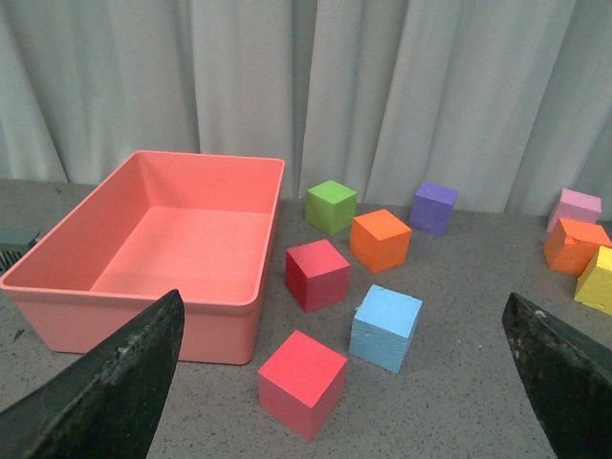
Q: Width across the light sky-blue foam cube near (387, 313), please. A rough figure will do. Spell it out.
A: Six centimetres
Q: Give an estimate of the distance between the light sky-blue foam cube near (387, 313) and the red cube near (317, 272). A rough figure will do. Spell it out.
A: Ten centimetres
Q: depth of the red cube near (317, 272)
A rough figure will do. Spell it out.
A: Forty-five centimetres
